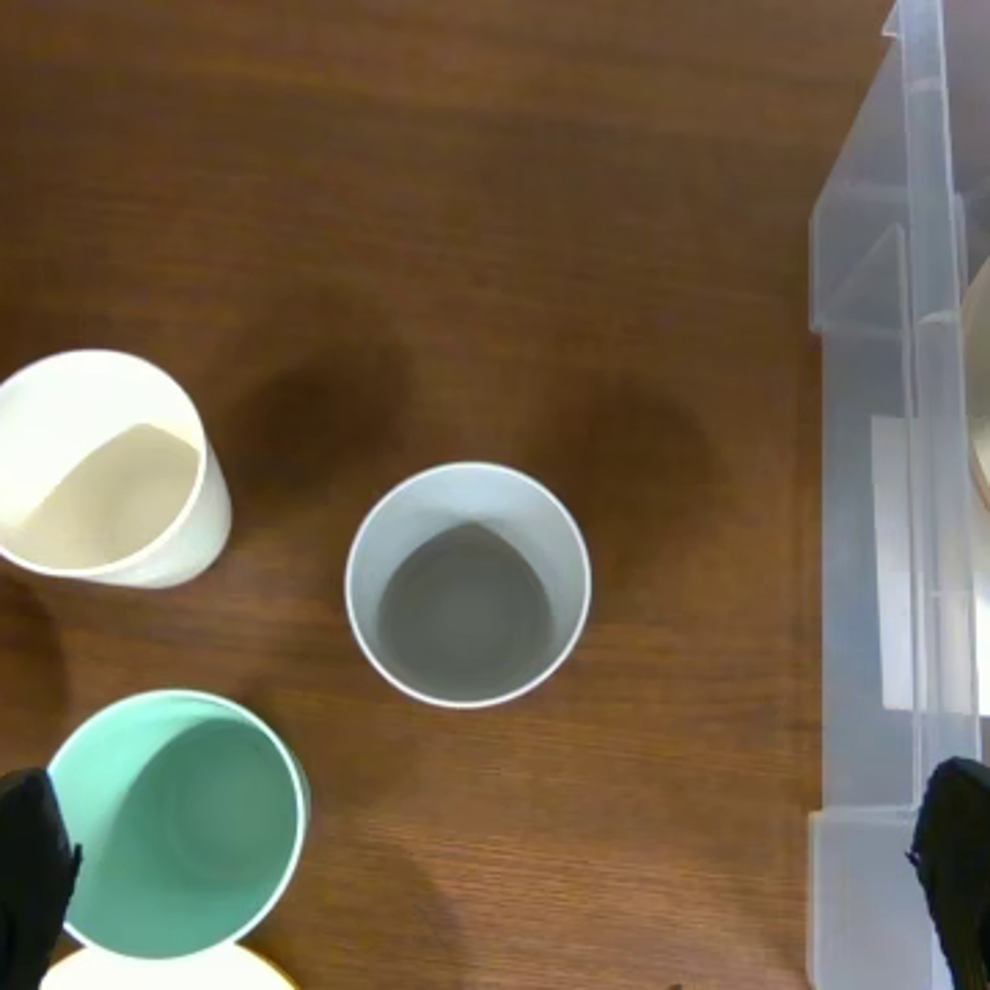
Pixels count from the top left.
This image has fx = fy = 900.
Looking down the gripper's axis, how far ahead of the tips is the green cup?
18.1 cm

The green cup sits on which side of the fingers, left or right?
left

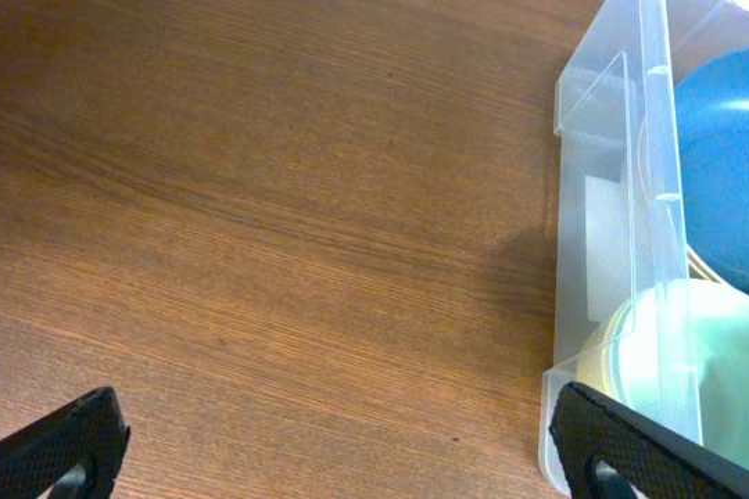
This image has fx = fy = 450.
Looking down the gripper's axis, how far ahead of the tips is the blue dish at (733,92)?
28.9 cm

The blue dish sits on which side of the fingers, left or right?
right

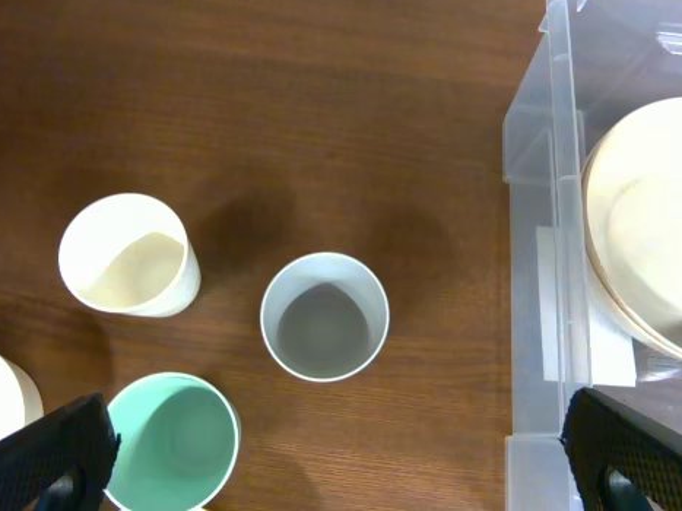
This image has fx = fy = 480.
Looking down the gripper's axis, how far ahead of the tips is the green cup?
17.6 cm

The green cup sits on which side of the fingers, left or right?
left

